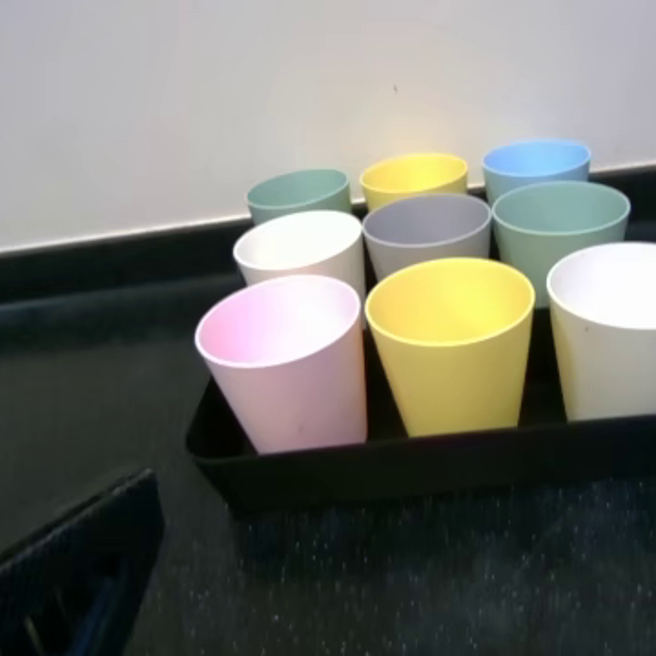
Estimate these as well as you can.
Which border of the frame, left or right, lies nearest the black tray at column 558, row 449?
right

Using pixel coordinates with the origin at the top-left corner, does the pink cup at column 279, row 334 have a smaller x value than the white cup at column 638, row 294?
yes

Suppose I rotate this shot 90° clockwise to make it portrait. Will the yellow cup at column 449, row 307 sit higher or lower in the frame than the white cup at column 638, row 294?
higher

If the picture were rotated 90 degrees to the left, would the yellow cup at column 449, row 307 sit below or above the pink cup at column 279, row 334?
above

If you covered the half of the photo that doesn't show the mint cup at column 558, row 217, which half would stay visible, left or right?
right

